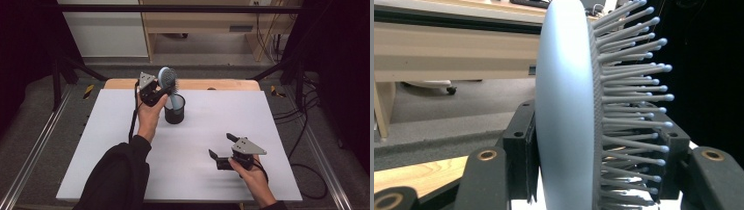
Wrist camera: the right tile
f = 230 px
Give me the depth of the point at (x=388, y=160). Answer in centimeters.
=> 108.7 cm
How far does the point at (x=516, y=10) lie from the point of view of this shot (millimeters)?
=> 1148 mm
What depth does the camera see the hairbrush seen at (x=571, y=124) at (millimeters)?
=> 65 mm
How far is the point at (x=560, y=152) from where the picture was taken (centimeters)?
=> 6.7 cm
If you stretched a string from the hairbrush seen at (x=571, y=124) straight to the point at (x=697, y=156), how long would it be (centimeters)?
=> 4.0 cm
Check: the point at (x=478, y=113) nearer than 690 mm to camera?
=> no
